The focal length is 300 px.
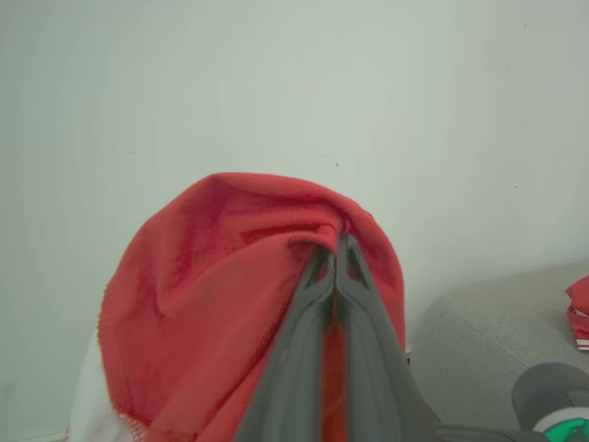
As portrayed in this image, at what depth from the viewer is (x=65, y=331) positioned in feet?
1.916

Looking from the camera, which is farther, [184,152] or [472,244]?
[472,244]

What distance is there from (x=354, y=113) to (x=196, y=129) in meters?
0.301

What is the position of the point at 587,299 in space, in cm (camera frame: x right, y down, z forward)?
(48.1, 12.8, 41.1)

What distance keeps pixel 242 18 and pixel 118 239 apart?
0.434 meters

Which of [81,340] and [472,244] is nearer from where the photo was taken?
[81,340]

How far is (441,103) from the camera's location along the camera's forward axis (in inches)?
24.95

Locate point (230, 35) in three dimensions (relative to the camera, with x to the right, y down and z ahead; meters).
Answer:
(-0.103, -0.307, 0.515)

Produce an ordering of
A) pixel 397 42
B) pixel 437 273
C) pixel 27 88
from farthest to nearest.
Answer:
pixel 437 273
pixel 397 42
pixel 27 88

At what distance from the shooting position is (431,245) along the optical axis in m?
0.738

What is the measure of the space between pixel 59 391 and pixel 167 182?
48.0 cm

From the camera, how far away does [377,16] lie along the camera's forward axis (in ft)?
1.815

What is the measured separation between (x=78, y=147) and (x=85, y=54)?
14.0 cm

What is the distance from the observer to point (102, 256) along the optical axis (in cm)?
56.6

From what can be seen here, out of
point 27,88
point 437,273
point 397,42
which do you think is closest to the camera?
point 27,88

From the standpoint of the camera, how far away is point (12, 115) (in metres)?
0.483

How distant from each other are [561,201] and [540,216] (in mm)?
94

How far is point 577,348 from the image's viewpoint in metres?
0.402

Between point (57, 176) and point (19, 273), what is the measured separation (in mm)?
184

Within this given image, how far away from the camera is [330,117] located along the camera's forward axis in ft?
1.939

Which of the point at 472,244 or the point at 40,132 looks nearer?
the point at 40,132

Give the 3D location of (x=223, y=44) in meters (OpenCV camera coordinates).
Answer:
(-0.116, -0.292, 0.516)

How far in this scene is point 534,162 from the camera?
0.744m
